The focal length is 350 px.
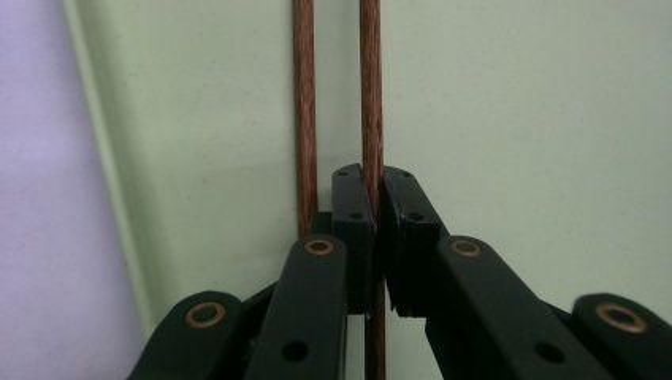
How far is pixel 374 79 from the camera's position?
0.333 ft

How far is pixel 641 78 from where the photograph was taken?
0.182 metres

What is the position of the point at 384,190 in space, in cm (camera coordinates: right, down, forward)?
(1.3, 0.0, 9.1)

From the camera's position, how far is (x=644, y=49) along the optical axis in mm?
187

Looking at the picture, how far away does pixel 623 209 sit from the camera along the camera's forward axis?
0.159 m

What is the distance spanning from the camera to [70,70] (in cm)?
9.3

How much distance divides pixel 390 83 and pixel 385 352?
0.090 meters

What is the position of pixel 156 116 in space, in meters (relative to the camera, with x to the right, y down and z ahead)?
(-0.051, -0.021, 0.096)

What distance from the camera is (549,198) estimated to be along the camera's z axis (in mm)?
144

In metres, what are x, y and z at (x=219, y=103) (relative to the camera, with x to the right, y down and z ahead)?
(-0.035, -0.026, 0.103)

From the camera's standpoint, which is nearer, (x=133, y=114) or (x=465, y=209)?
(x=133, y=114)

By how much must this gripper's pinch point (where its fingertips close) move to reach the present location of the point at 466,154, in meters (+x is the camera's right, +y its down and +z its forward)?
(0.041, -0.016, 0.021)

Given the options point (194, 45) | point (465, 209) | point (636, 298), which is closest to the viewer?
point (194, 45)

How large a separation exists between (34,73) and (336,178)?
8.5 centimetres

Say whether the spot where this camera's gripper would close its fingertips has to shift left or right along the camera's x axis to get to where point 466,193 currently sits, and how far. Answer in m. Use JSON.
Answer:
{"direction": "right", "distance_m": 0.039}

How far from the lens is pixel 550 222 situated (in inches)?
5.61

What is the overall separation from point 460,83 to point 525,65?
40mm

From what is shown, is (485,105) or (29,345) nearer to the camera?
(29,345)

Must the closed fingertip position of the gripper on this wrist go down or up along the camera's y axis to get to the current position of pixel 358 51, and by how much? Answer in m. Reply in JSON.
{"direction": "up", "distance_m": 0.052}

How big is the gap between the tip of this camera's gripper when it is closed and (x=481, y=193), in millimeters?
50

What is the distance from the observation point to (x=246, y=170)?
4.03 inches

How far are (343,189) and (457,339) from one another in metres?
0.041

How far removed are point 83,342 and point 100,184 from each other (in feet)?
0.131

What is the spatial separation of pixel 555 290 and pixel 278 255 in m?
0.113

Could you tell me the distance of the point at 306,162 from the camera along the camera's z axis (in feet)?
0.328

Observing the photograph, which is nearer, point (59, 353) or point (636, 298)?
point (59, 353)

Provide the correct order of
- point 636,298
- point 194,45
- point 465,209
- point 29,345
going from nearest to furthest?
point 29,345 → point 194,45 → point 465,209 → point 636,298
